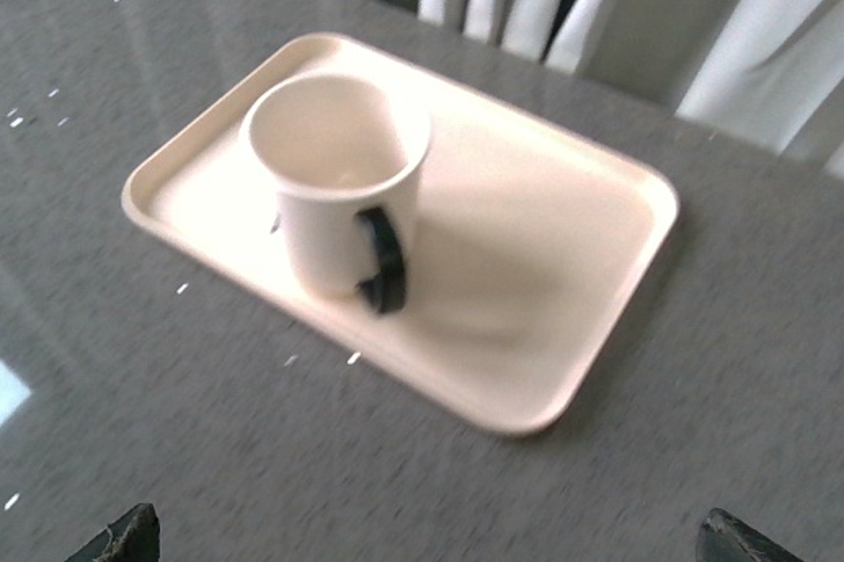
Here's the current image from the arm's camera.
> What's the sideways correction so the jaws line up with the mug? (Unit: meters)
From here, 0.028 meters to the left.
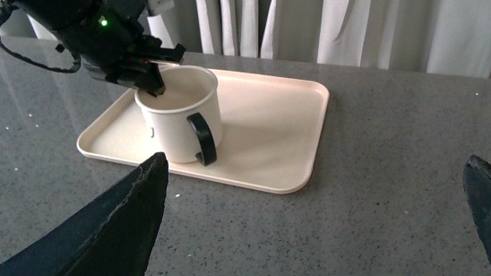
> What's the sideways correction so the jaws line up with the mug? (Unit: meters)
From here, 0.121 meters to the left.
